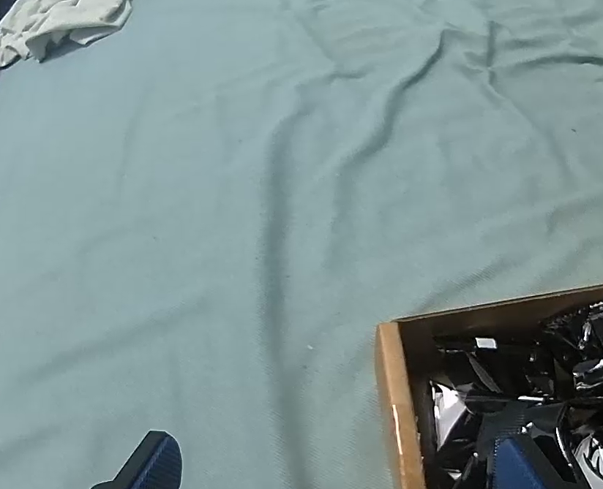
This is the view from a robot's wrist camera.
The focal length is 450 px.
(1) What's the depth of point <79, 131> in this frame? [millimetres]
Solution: The depth is 417 mm.
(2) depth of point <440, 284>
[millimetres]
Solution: I'd say 249 mm.
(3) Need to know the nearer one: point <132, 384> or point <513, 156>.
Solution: Point <132, 384>.
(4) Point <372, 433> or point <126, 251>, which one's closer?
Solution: It's point <372, 433>.
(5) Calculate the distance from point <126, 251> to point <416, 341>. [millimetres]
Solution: Estimated: 221 mm.
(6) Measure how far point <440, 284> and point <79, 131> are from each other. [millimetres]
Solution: Somewhere around 378 mm.
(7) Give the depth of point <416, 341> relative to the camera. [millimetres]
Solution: It's about 170 mm away.
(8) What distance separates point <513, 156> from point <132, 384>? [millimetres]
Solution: My estimate is 294 mm.
